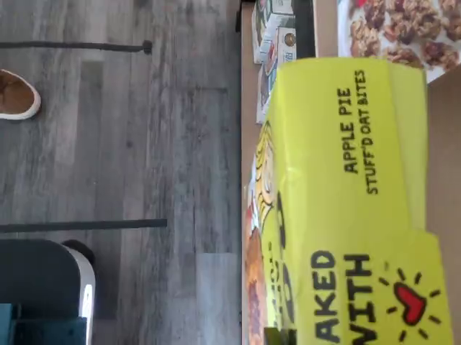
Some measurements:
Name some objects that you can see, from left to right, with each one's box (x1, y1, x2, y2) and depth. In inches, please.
1. brown shoe: [0, 70, 41, 120]; 41.2 in
2. white carton box: [252, 0, 295, 63]; 35.8 in
3. white carton box: [256, 27, 296, 124]; 33.8 in
4. white carton box: [337, 0, 461, 83]; 10.1 in

